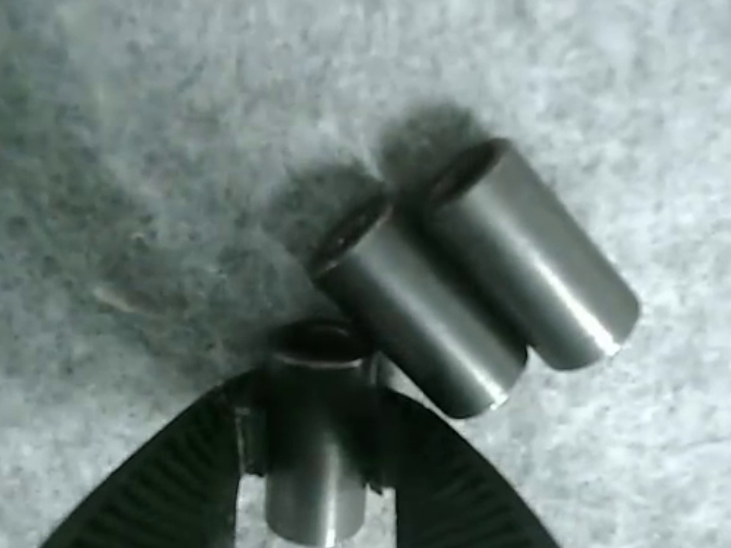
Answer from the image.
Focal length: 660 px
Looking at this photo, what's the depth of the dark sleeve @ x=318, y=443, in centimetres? 10.5
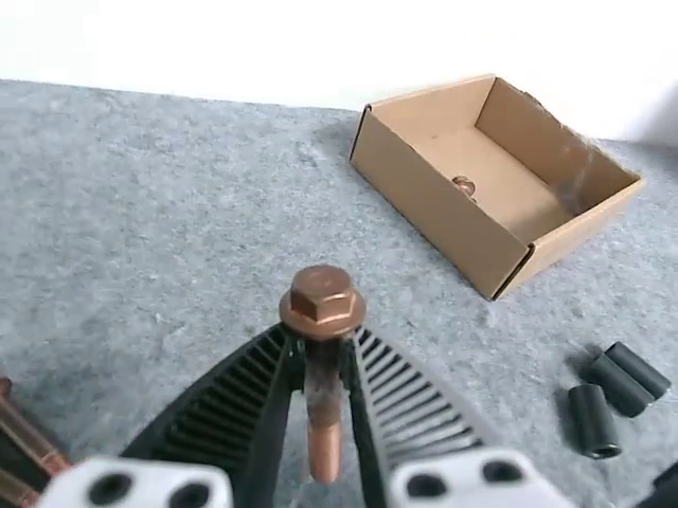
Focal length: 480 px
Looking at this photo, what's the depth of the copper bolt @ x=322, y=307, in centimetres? 11.6
